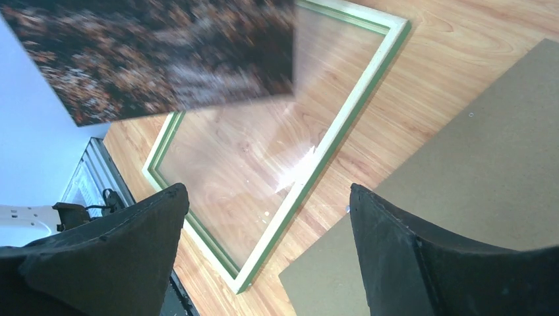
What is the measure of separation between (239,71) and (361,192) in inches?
10.71

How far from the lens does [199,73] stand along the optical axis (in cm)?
34.5

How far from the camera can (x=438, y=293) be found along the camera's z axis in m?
0.066

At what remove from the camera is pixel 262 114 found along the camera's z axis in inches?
18.01

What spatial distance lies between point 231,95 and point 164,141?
0.900ft

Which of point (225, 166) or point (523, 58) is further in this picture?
point (225, 166)

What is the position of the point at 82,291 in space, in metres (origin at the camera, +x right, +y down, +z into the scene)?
(-0.048, 0.033, 0.069)

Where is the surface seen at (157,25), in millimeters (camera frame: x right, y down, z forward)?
(-127, -140, 299)

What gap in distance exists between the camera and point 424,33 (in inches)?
13.21

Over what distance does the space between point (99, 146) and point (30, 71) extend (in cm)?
22.3

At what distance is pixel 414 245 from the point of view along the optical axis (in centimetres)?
7.7

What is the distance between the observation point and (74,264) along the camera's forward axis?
6.6 cm

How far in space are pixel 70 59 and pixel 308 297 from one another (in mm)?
395

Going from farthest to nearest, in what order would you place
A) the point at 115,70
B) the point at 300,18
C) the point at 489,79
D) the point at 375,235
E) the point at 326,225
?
1. the point at 300,18
2. the point at 326,225
3. the point at 115,70
4. the point at 489,79
5. the point at 375,235

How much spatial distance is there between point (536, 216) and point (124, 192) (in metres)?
0.711

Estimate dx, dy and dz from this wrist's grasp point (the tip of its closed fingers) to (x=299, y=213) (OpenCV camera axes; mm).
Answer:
(38, 63, 249)

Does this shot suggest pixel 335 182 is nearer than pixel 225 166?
Yes

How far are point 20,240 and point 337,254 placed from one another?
19.73 inches

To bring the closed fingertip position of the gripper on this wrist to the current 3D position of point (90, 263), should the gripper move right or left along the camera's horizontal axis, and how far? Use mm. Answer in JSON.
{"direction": "left", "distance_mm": 42}

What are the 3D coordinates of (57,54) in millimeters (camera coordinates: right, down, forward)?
(-231, -108, 295)

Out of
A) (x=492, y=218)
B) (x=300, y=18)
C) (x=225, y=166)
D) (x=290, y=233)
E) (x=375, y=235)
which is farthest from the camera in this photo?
(x=225, y=166)

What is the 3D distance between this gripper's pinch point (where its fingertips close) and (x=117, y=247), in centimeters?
7.8

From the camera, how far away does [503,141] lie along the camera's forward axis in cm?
26.7

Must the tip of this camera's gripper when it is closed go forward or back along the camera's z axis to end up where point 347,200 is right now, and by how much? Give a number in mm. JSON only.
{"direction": "forward", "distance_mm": 214}

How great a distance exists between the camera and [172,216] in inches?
5.00

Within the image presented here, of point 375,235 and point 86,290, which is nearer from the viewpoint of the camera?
point 86,290

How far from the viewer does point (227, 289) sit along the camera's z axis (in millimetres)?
452
